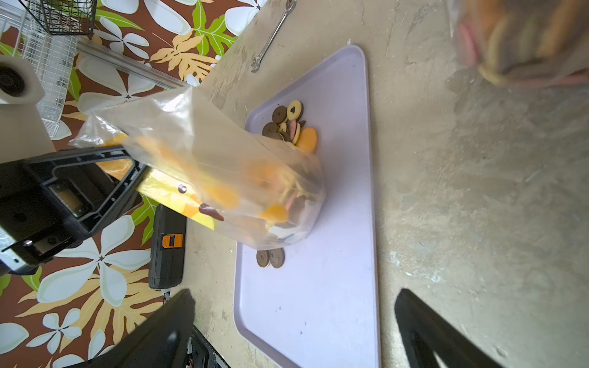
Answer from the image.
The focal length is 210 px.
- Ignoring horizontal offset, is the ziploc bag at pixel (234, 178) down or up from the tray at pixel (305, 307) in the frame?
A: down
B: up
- B
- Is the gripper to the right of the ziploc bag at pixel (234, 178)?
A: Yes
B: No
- A
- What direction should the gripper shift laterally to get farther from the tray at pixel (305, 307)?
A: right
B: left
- B
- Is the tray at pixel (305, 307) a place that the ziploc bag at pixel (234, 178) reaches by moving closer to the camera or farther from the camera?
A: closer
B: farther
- B
